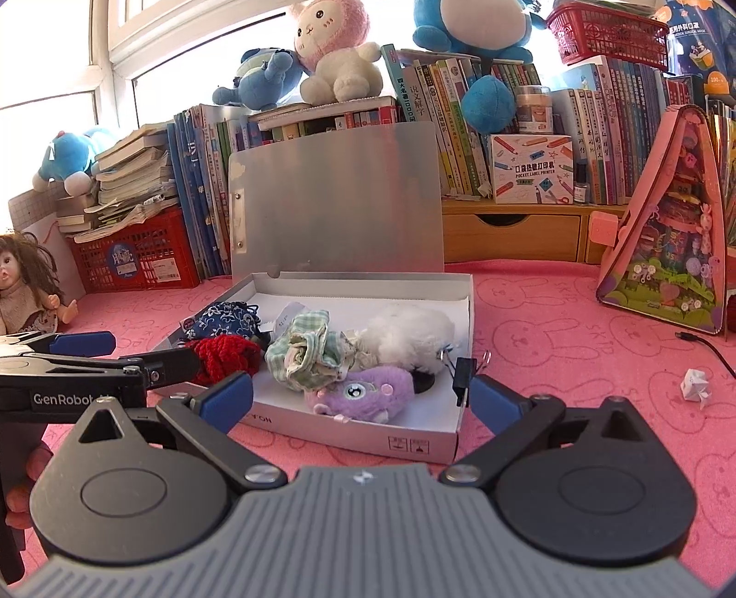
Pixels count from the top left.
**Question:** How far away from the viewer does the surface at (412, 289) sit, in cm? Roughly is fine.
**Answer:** 40

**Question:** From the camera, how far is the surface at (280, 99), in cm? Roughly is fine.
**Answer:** 49

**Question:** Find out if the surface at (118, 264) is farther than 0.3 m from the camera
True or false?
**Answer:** True.

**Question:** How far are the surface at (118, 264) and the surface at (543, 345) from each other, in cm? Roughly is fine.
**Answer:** 73

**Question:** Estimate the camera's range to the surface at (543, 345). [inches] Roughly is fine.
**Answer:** 12

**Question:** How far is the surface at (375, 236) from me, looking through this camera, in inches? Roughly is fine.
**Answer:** 18

